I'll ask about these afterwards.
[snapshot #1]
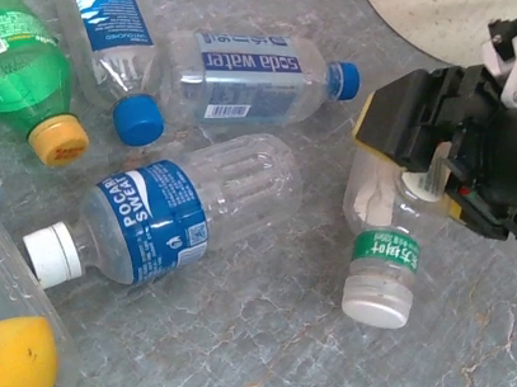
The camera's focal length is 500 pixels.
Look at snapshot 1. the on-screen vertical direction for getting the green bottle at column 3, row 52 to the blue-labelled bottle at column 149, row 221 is down
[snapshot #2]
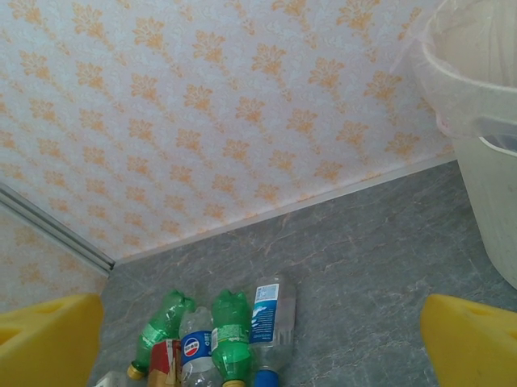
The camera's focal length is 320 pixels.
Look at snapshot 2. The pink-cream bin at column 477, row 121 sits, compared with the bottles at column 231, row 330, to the right in the photo.
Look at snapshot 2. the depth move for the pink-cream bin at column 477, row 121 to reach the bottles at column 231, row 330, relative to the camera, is farther
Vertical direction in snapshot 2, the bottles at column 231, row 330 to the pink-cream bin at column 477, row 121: up.
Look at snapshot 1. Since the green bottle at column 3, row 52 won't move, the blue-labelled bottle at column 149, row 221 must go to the left in the image to meet it.
